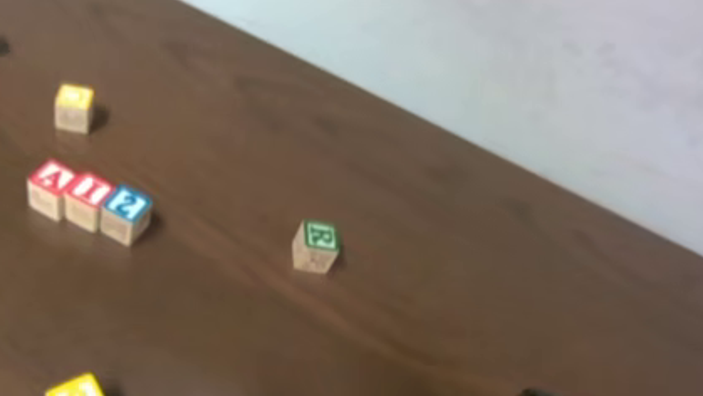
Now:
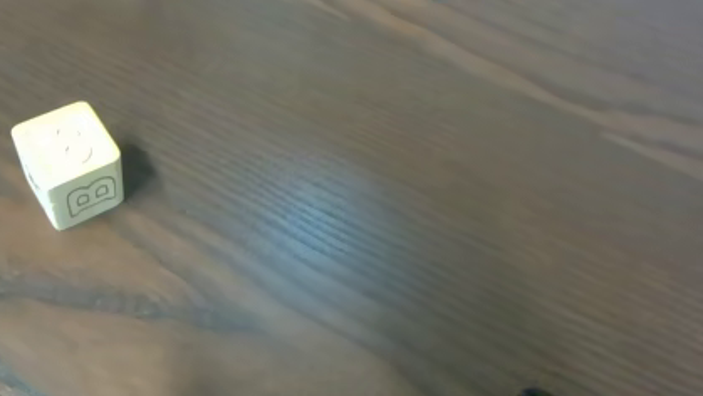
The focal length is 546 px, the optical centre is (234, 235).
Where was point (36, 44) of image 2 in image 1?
[58, 311]
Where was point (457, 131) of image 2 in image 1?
[331, 380]
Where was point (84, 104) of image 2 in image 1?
[90, 375]
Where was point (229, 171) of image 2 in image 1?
out of view
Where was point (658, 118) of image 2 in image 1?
[469, 370]
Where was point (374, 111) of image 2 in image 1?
[277, 365]
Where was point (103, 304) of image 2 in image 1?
out of view
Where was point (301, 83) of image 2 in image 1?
[230, 342]
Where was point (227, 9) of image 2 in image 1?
[186, 283]
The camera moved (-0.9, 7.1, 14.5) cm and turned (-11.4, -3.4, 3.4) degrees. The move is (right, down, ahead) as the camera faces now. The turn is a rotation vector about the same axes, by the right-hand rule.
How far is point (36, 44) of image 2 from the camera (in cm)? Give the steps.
Same point in image 1: (58, 311)
Lens distortion: small
Corrected for the turn = (58, 311) rotated by (11.4, 3.4, -3.4) degrees = (96, 211)
Parallax in y = 211 - 44 = 167 px
Pixels from centre = 211 - 235 = -24 px
Depth = (focal length * move down - pixels from centre * move ahead) / parallax = (546 * 7.1 - (-24) * 14.5) / 167 = (3876.6 - (-348)) / 167 = 4224.6 / 167 = 25.3 cm
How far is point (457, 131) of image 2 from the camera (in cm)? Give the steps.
Same point in image 1: (331, 380)
Lens distortion: small
Corrected for the turn = (331, 380) rotated by (11.4, 3.4, -3.4) degrees = (366, 262)
Parallax in y = 262 - 131 = 131 px
Pixels from centre = 262 - 235 = 27 px
Depth = (focal length * move down - pixels from centre * move ahead) / parallax = (546 * 7.1 - 27 * 14.5) / 131 = (3876.6 - 391.5) / 131 = 3485.1 / 131 = 26.6 cm
